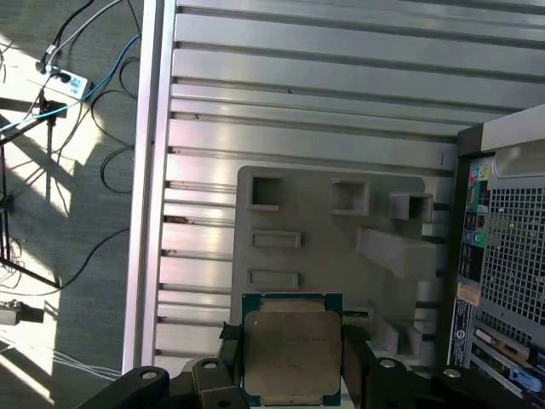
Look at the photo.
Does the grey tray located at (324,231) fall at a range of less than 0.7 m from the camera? yep
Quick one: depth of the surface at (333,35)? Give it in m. roughly 0.384 m
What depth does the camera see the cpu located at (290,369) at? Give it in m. roughly 0.146 m
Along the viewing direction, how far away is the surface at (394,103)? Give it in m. roughly 0.390 m
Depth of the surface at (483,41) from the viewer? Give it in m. roughly 0.391 m
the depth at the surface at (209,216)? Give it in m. roughly 0.390 m
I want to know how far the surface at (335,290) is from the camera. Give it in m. roughly 0.390 m
